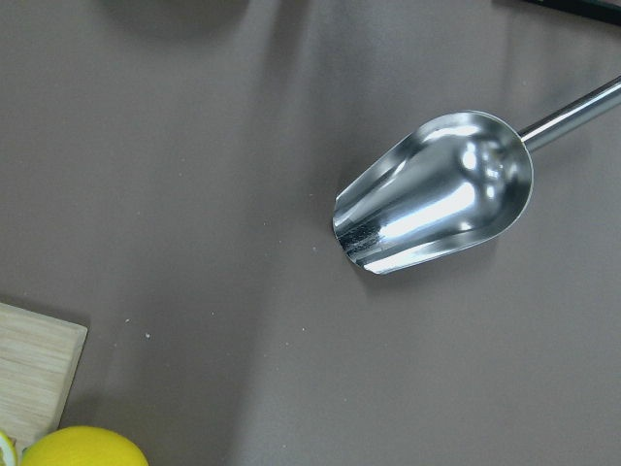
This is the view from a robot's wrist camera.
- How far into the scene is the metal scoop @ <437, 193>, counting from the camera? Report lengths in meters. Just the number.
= 0.341
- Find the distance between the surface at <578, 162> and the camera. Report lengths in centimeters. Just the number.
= 37.0
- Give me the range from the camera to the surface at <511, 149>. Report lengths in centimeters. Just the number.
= 32.4
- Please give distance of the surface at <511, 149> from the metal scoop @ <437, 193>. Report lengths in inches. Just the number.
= 2.4
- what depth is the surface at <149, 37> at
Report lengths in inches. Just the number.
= 14.6
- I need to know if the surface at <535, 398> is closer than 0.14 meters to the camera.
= no
